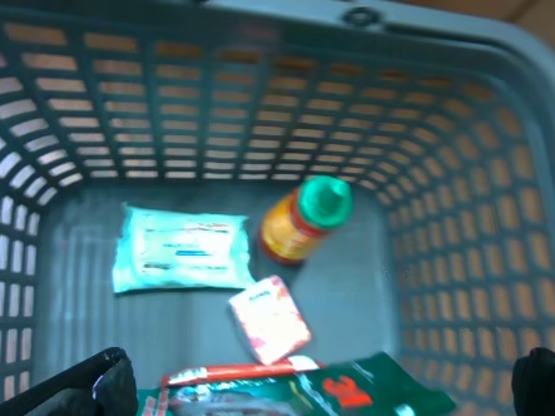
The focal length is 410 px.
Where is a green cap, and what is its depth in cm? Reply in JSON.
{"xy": [325, 193], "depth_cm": 29.8}
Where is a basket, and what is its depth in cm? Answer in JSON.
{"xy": [172, 105], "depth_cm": 29.5}
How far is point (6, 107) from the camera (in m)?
0.261
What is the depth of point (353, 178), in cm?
46.0
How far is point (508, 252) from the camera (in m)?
0.325
